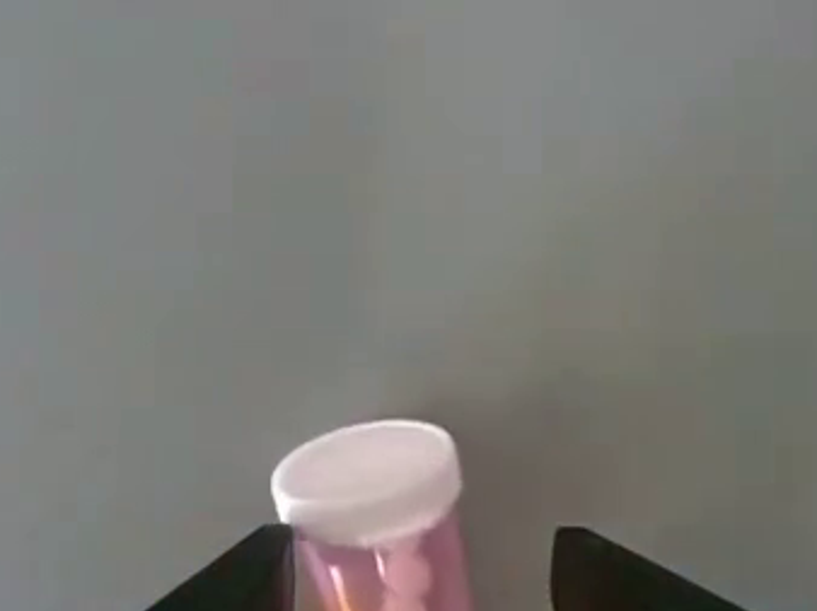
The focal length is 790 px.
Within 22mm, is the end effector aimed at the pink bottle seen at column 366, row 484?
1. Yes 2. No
1.
